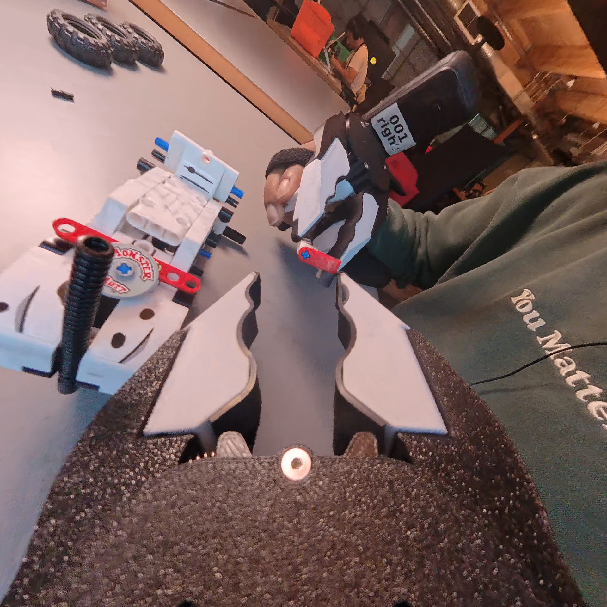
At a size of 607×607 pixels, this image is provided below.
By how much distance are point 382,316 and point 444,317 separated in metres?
0.220

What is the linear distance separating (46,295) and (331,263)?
117 millimetres

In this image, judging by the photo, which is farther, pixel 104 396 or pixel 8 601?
pixel 104 396

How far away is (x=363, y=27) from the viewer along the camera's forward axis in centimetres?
384.5

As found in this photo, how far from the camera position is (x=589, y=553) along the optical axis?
14.0cm

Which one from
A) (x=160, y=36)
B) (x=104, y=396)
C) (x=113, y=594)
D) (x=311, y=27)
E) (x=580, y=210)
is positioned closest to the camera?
(x=113, y=594)

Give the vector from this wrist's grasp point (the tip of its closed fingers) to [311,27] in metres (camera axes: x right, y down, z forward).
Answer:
(0.070, -2.477, 2.142)

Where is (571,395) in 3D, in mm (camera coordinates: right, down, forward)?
(184, 63, 176)

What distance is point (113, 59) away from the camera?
32.9cm

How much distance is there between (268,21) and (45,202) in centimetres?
294.9

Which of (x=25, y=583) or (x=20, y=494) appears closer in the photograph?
(x=25, y=583)

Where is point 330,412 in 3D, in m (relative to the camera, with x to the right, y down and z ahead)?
(0.024, 0.096, 0.225)

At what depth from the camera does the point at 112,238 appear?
0.104 m

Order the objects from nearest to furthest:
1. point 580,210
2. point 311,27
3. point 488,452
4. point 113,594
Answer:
point 113,594
point 488,452
point 580,210
point 311,27

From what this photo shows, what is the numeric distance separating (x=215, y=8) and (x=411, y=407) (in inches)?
43.68

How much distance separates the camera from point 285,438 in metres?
0.188

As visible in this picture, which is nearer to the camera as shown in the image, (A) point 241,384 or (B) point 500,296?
(A) point 241,384

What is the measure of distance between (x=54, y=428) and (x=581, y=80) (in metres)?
7.272

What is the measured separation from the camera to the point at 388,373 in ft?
0.254

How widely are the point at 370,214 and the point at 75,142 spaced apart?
10.44 inches

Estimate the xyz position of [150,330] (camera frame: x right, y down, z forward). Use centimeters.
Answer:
(-6.1, 1.1, 10.2)

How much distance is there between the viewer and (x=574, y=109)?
433.5 cm

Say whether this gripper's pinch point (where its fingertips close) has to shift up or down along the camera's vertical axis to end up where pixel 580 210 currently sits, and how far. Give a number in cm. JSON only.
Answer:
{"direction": "up", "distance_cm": 7.6}

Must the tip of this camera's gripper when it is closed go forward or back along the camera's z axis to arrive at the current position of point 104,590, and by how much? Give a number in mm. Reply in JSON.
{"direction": "back", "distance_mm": 115}

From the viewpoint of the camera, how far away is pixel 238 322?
9.8cm

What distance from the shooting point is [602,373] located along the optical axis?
17.0 centimetres

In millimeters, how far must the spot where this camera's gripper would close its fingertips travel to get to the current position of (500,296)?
218
